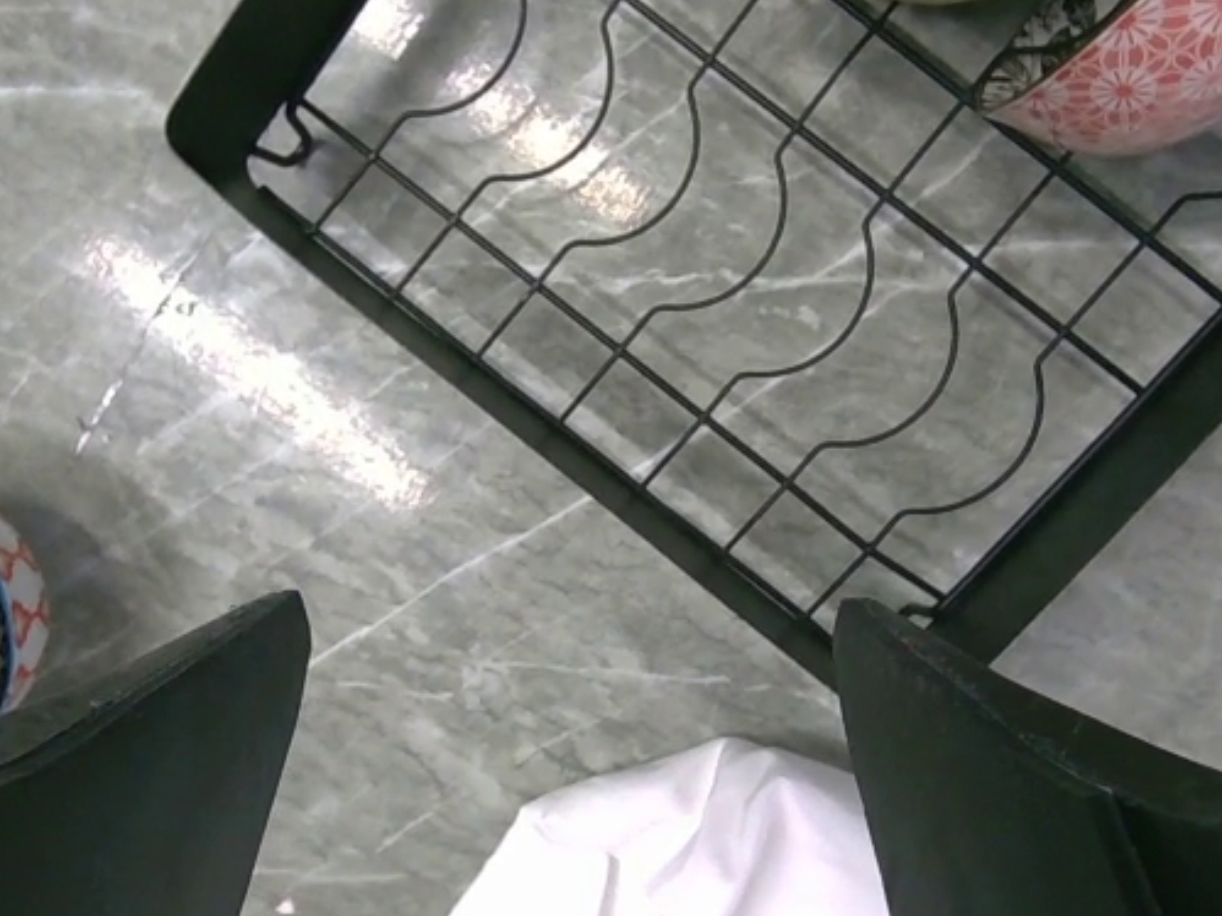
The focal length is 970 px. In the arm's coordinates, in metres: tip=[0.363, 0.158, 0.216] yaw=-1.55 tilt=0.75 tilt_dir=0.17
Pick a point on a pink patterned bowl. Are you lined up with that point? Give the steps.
Pink patterned bowl: pixel (1218, 25)
Where the gripper would land, going straight down: (668, 475)
Gap right in the picture ~ 0.128 m
Gap up in the picture ~ 0.112 m
Picture right, in the arm's axes = (cos(yaw), sin(yaw)) = (cos(-1.55), sin(-1.55)) = (0.021, -1.000)
Picture up, in the arm's axes = (-sin(yaw), cos(yaw)) = (1.000, 0.021)
Move = gap right * picture right + gap up * picture up = 0.128 * (0.021, -1.000) + 0.112 * (1.000, 0.021) = (0.115, -0.126) m
New position = tip + move = (0.363, 0.158) + (0.115, -0.126) = (0.478, 0.032) m
Distance to move = sqrt(0.115**2 + (-0.126)**2) = 0.171 m
Lined up (within 0.02 m)? 0.171 >= 0.02, so no
